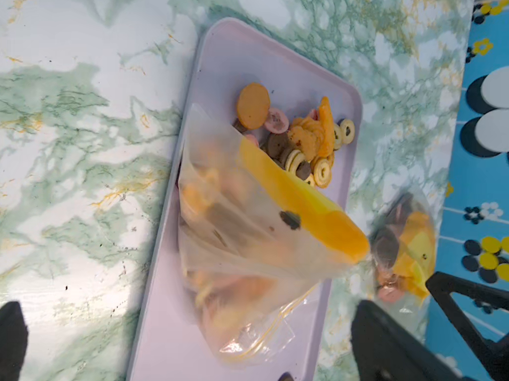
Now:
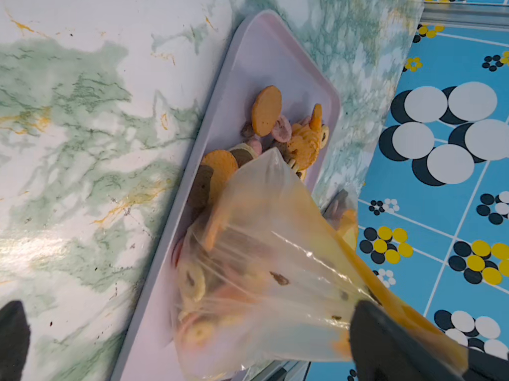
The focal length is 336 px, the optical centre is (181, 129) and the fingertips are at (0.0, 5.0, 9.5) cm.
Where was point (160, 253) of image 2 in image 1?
[163, 238]
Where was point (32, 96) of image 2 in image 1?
[27, 106]
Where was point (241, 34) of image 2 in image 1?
[202, 42]
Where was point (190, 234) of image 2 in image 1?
[180, 216]
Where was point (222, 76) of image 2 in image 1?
[193, 79]
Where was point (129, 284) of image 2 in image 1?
[137, 264]
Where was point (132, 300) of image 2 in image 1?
[142, 281]
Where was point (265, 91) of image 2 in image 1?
[247, 88]
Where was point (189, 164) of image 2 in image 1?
[175, 157]
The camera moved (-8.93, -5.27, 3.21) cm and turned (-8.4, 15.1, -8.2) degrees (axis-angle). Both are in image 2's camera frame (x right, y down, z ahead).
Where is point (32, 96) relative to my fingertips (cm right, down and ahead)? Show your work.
In image 1: (27, 106)
Lens distortion: small
Corrected for the turn = (27, 106) rotated by (8.4, -15.1, 8.2) degrees = (-95, 13)
Shift in x = -95 - 32 = -127 px
Pixels from centre = -95 - 181 = -276 px
Depth = (focal length × move right - pixels from centre × move ahead) / shift = (336 × (-8.93) - (-276) × 3.21) / (-127) = (-3000.48 - (-885.96)) / (-127) = -2114.52 / (-127) = 16.6 cm
Right of the camera = (x - centre x) × depth / focal length = (32 - 181) × 16.6 / 336 = -7.4 cm
Down from the camera = (y - centre y) × depth / focal length = (96 - 129) × 16.6 / 336 = -1.6 cm
Offset = (right, down, depth) - fingertips = (-7.4, -1.6, 16.6) - (0.0, 5.0, 9.5) = (-7.4, -6.6, 7.1) cm
Is that point where the fingertips would close? no
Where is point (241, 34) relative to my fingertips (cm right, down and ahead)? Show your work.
In image 1: (202, 42)
Lens distortion: small
Corrected for the turn = (202, 42) rotated by (8.4, -15.1, 8.2) degrees = (128, -17)
Shift in x = 128 - 241 = -113 px
Pixels from centre = 128 - 181 = -53 px
Depth = (focal length × move right - pixels from centre × move ahead) / shift = (336 × (-8.93) - (-53) × 3.21) / (-113) = (-3000.48 - (-170.13)) / (-113) = -2830.35 / (-113) = 25.0 cm
Right of the camera ≈ 4.4 cm
Down from the camera ≈ -6.7 cm
Offset = (right, down, depth) - fingertips = (4.4, -6.7, 25.0) - (0.0, 5.0, 9.5) = (4.4, -11.7, 15.5) cm
Is that point where the fingertips would close? no
